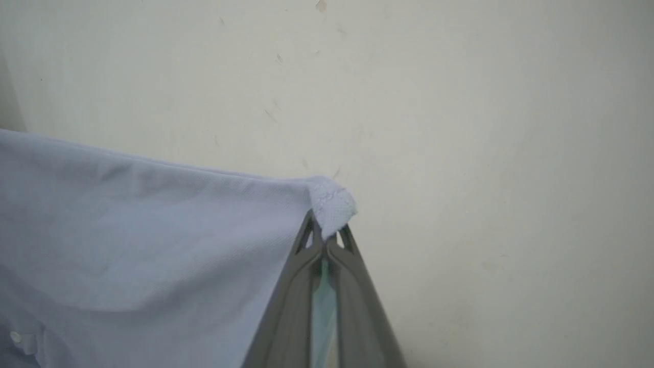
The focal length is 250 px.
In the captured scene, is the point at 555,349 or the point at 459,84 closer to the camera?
the point at 459,84

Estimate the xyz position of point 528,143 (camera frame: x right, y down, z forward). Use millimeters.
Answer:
(273, -53, 331)

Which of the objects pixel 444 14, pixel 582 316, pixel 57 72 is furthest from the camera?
pixel 57 72

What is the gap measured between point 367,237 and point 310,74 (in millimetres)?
302

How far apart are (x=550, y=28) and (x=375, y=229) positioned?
0.37 m

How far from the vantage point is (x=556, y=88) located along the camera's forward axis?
0.988 ft

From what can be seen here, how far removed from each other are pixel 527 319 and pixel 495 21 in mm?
467

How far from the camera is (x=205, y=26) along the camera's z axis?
17.52 inches

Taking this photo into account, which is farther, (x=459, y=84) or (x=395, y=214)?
(x=395, y=214)

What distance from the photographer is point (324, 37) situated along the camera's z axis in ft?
1.25

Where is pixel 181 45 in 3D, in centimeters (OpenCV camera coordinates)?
(-27.5, -26.5, 47.6)

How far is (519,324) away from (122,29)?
0.96 m

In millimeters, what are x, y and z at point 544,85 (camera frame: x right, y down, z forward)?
(276, -123, 305)

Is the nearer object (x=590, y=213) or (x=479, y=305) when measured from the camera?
(x=590, y=213)

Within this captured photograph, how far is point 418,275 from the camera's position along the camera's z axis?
18.13 inches

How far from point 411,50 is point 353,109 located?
0.374 feet

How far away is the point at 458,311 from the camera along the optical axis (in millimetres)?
458

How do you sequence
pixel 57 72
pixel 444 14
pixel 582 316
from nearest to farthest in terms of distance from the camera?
pixel 444 14
pixel 582 316
pixel 57 72

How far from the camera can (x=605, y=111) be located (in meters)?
0.29

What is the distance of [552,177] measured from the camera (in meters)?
0.33

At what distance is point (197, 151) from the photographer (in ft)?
1.82

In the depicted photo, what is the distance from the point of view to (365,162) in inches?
16.60

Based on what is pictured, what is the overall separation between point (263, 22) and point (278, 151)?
21.5cm
